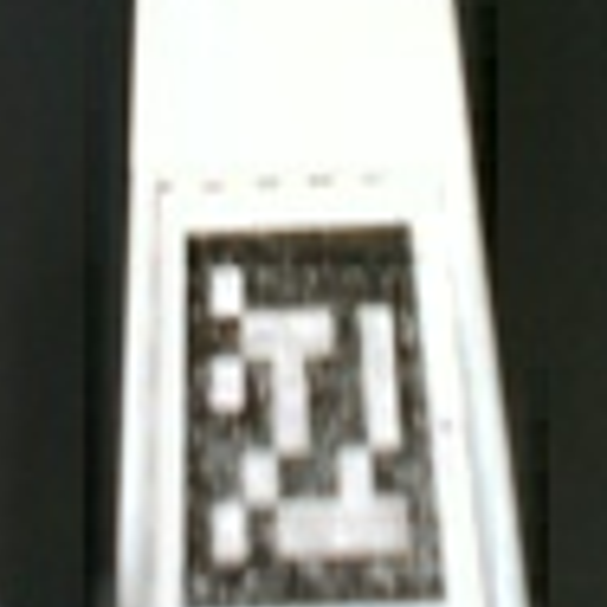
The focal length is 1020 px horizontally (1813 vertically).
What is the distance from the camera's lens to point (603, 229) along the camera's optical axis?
12.6 centimetres

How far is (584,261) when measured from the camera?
124mm

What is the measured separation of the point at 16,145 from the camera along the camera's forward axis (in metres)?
0.13

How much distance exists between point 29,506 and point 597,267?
6.8cm

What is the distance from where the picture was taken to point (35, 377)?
0.12m

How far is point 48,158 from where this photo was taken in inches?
5.01

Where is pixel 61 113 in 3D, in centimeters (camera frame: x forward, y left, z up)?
(13.0, 3.1, 1.4)

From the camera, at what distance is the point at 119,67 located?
132mm

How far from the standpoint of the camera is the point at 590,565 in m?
0.11

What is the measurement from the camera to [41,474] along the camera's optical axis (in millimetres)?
113

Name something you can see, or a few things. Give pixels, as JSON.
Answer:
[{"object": "leg", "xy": [306, 151]}]

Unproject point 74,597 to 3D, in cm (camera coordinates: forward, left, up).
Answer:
(10.8, 2.4, -1.7)

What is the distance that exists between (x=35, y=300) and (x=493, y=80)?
6.0 centimetres
